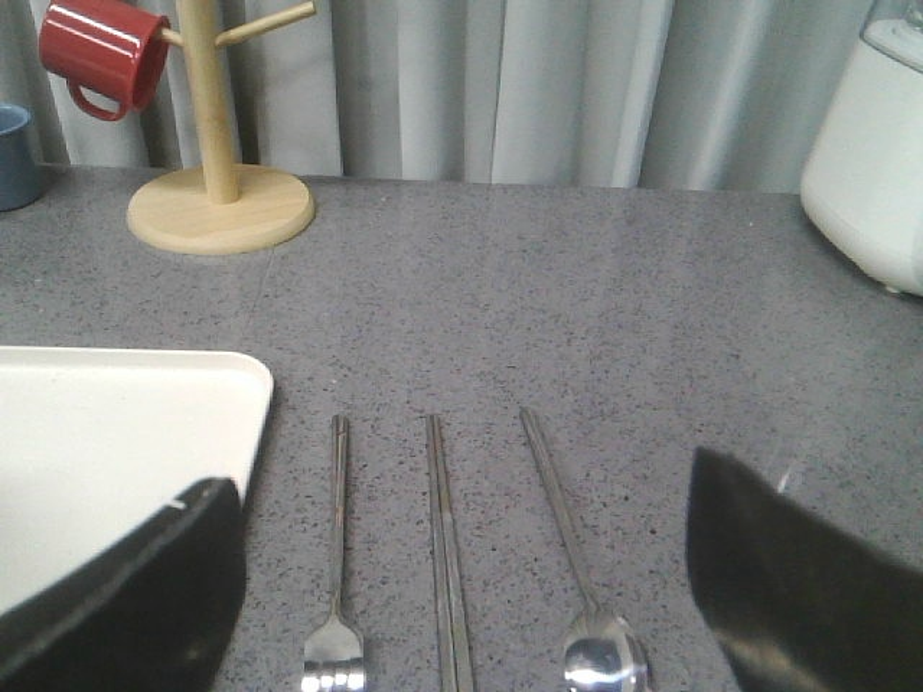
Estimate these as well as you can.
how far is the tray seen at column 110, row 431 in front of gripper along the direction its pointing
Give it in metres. 0.248 m.
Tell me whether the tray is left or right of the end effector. Left.
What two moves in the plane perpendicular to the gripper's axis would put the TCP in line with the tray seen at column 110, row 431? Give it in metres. Left 0.195 m, down 0.119 m.
